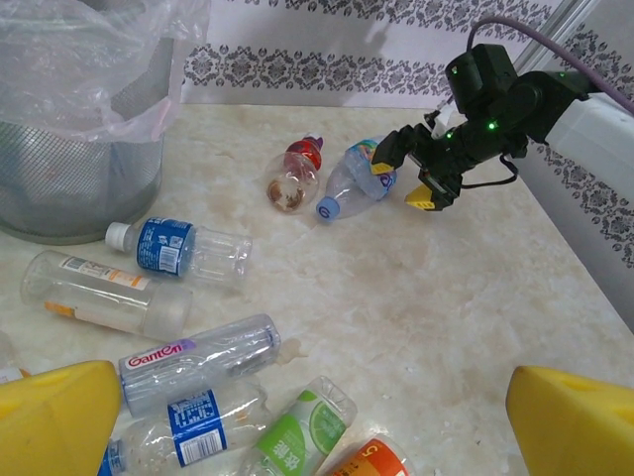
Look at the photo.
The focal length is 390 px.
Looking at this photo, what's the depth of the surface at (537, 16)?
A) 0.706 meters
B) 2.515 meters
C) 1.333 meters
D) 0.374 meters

A)

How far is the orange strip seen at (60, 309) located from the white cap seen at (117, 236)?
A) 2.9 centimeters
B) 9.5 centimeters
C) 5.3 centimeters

B)

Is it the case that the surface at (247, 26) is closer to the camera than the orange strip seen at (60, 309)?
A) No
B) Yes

A)

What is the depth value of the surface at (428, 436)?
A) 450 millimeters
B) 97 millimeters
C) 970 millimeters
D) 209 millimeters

A)

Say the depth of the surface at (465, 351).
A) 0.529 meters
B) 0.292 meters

A)

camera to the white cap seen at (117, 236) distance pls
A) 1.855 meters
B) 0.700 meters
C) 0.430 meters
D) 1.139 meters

C)

